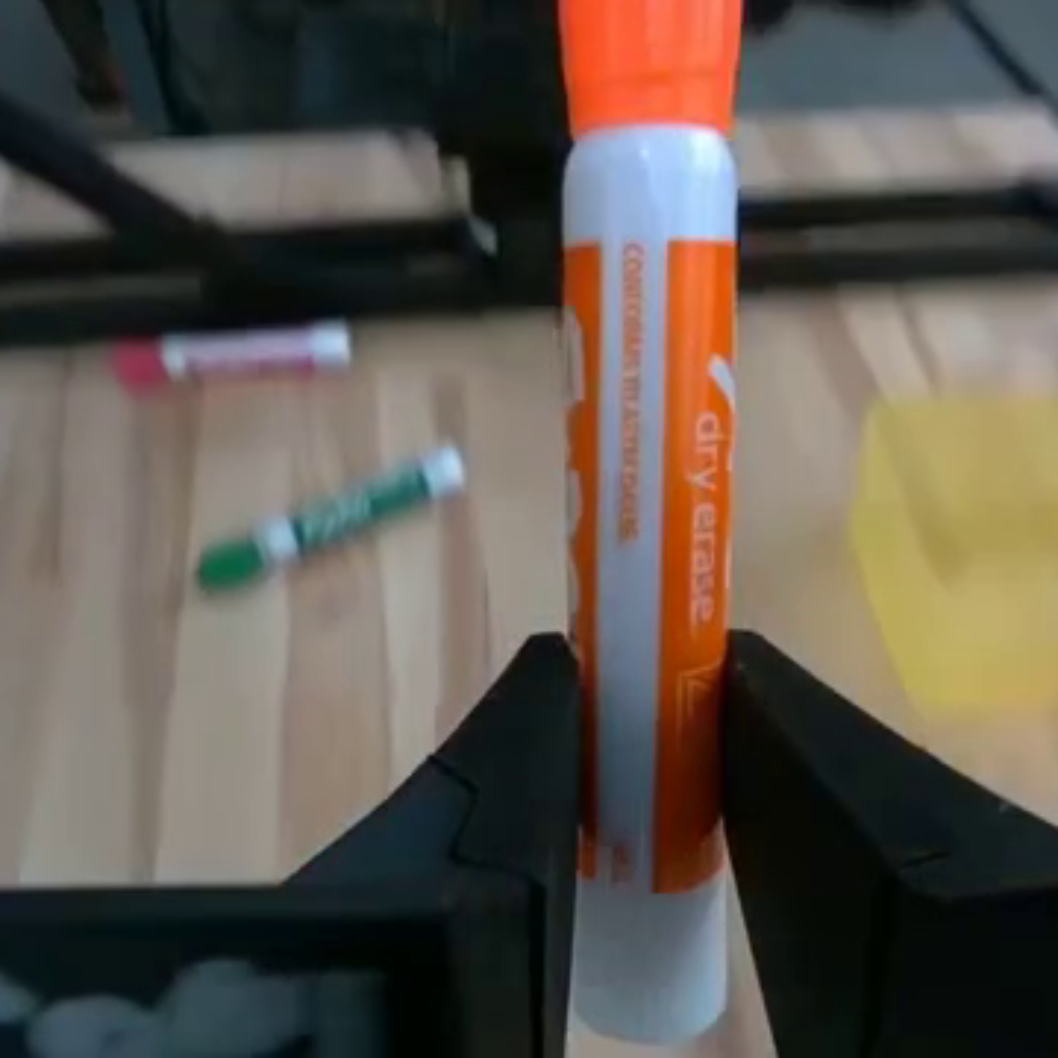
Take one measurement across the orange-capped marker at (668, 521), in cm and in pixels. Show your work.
Actual span ≈ 1.6 cm
Edges: (571, 521), (730, 521)
Span in pixels = 730 − 571 = 159 px
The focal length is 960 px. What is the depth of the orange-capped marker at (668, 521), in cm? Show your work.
Distance = focal length × actual span ÷ span in pixels = 960 × 1.6 ÷ 159 = 9.7 cm
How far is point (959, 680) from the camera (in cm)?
37.1
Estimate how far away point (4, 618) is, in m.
0.404
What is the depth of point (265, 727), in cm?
37.7
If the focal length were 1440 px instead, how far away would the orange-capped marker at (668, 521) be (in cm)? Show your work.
Distance = focal length × actual span ÷ span in pixels = 1440 × 1.6 ÷ 159 = 14.5 cm
